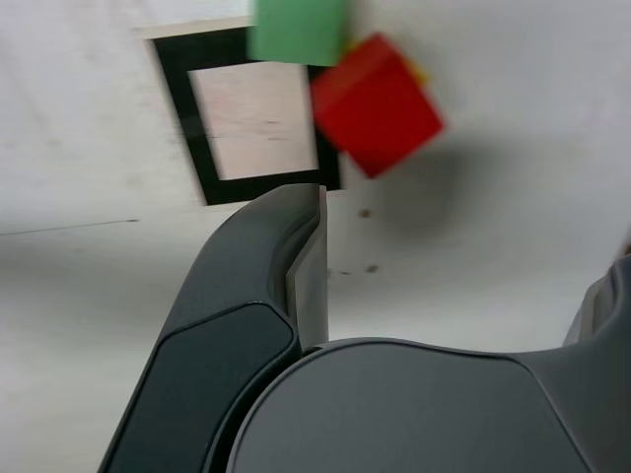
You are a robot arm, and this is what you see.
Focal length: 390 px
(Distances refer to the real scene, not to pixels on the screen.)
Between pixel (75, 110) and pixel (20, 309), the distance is 20.8 cm.
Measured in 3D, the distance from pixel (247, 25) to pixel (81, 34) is 8.8 cm.
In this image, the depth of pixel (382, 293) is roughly 32.8 cm.
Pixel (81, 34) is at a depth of 20.0 cm.
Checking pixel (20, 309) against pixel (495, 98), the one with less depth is pixel (495, 98).
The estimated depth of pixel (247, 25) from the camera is 19.8 cm.
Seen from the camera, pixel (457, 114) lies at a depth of 23.2 cm.
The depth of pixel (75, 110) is 22.6 cm.
